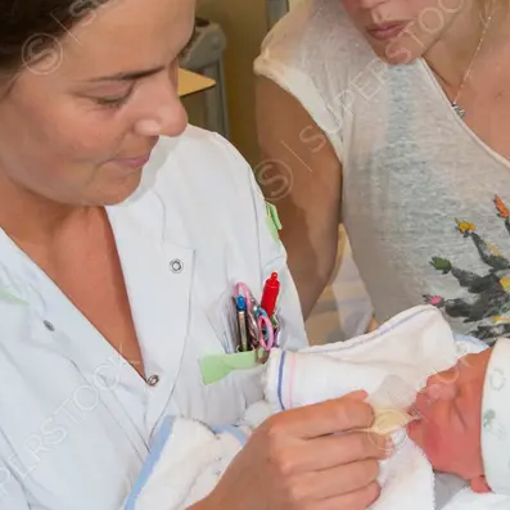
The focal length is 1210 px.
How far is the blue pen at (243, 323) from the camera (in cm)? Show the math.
Edges: (240, 294), (243, 352)
Real span parallel to the image plane: about 6.9 cm
Span in pixels = sqrt((243 - 240)^2 + (352 - 294)^2) = 58 px
Depth = focal length * real span / span in pixels = 1210 * 6.9 / 58 = 143.9 cm
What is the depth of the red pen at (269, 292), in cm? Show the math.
Edges: (276, 271), (267, 315)
Real span parallel to the image plane: about 5.4 cm
Span in pixels = sqrt((276 - 267)^2 + (315 - 271)^2) = 45 px
Depth = focal length * real span / span in pixels = 1210 * 5.4 / 45 = 145.2 cm
